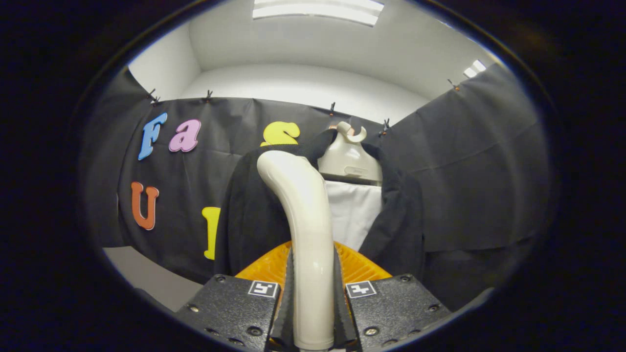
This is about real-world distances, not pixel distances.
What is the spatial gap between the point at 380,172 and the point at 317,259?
0.25 metres

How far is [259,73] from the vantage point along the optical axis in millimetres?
1208

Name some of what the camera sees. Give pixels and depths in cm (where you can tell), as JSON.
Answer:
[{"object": "white panel", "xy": [354, 210], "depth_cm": 24.5}, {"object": "cream steamer handle", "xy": [303, 225]}, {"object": "dark jacket", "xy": [254, 215], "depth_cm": 20.7}]

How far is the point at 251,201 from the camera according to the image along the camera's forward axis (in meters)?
0.22

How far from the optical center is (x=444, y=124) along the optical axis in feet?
1.55

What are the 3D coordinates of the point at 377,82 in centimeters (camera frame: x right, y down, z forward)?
(80.8, -146.9, 161.0)

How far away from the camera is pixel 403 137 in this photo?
755 mm

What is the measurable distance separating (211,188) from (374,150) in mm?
704

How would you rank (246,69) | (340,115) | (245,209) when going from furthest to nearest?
(246,69), (340,115), (245,209)

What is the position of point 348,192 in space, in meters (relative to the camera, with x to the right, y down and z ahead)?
(0.051, 0.027, 0.252)

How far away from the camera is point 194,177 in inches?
23.70

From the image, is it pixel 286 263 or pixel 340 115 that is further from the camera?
pixel 340 115

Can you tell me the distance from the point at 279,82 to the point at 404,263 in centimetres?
166.5

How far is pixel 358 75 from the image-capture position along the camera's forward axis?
1.57 meters

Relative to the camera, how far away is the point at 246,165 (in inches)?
9.82

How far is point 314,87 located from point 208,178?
1309mm

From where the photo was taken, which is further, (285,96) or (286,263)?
(285,96)

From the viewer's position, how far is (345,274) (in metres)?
0.08
